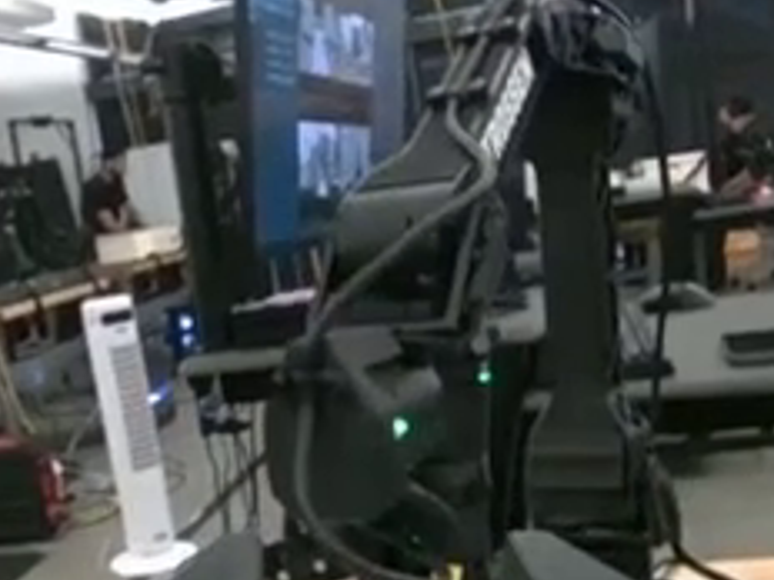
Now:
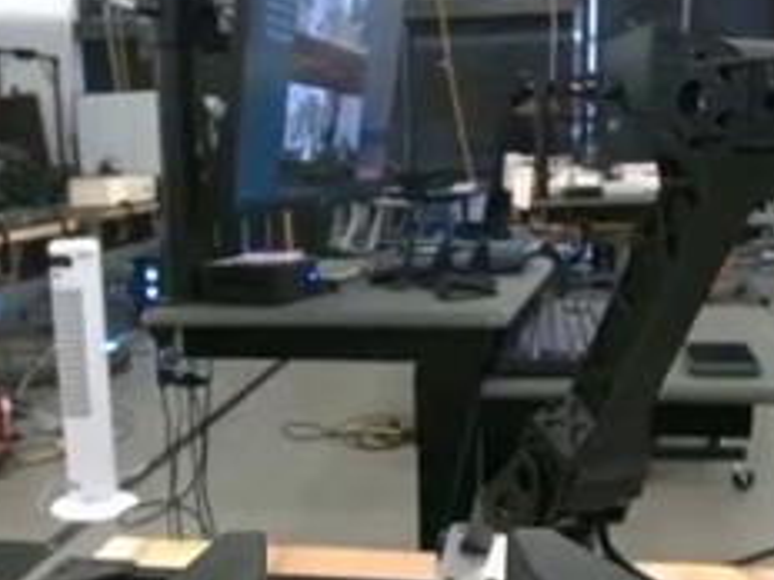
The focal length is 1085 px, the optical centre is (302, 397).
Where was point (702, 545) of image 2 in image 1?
[767, 537]
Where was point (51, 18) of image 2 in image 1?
[63, 83]
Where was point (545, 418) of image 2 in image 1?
moved
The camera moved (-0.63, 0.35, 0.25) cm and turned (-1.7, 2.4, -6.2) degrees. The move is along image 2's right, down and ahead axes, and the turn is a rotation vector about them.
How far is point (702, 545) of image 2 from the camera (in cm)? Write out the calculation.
Match in image 1: (767, 537)
Lens distortion: small
Corrected for the turn = (767, 537) rotated by (1.7, -2.4, 6.2) degrees = (697, 548)
Disparity in x = 697 − 702 = -5 px, too small to triangulate
Depth by eye ≈ 305.5 cm
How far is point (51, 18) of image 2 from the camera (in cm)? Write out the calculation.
Match in image 1: (63, 83)
Lens distortion: small
Corrected for the turn = (63, 83) rotated by (1.7, -2.4, 6.2) degrees = (50, 18)
Disparity in x = 50 − 51 = -1 px, too small to triangulate
Depth by eye ≈ 577.1 cm
